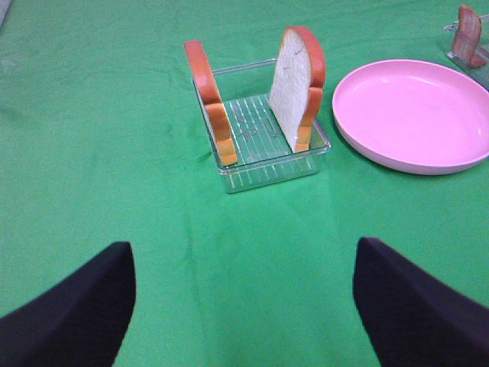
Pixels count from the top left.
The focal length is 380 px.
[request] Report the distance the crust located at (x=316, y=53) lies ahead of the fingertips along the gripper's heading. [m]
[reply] 0.307 m
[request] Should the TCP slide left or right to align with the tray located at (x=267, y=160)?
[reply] Right
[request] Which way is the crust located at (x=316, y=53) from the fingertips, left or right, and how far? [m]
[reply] Right: 0.081 m
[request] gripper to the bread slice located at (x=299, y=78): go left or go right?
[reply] Right
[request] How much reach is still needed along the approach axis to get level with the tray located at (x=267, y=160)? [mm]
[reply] 292 mm
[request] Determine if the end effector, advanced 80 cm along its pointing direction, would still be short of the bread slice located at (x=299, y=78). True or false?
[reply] False
